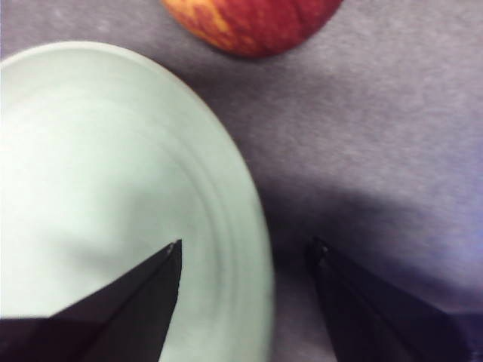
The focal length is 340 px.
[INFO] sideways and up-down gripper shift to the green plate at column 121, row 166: 0.060 m to the left; 0.021 m up
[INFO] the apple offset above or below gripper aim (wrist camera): 0.079 m up
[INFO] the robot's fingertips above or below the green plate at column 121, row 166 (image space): below
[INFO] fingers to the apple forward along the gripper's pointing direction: 0.007 m
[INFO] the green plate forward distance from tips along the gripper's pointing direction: 0.043 m
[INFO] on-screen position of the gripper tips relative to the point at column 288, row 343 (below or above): above
